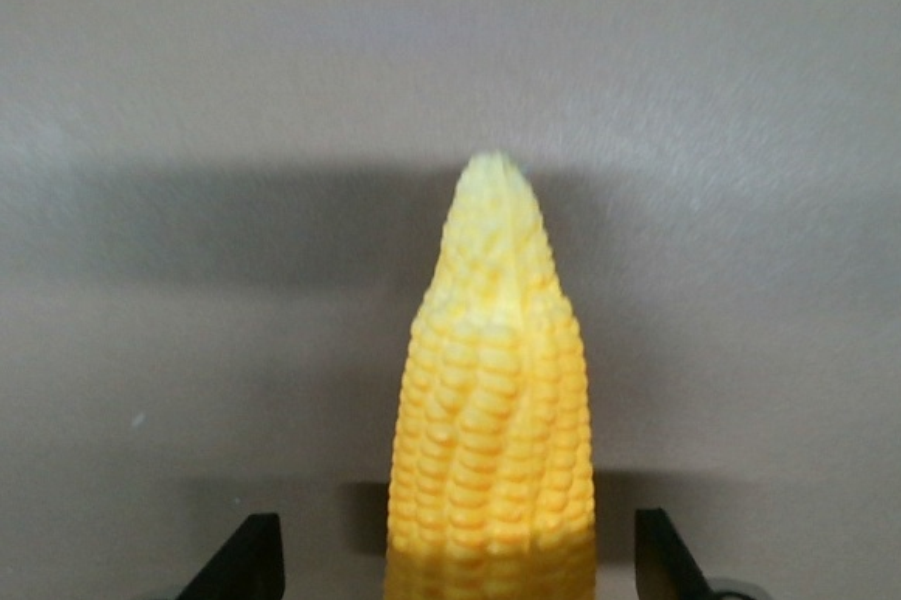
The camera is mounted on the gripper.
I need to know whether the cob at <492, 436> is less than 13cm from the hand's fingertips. Yes.
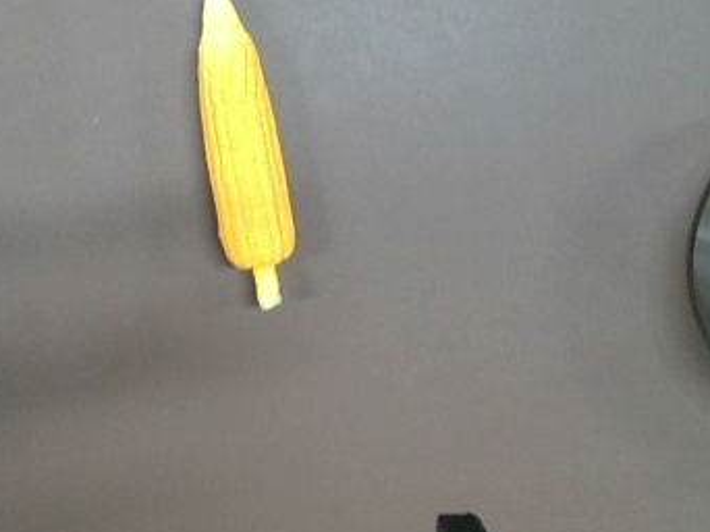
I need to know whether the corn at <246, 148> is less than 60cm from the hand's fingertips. Yes.
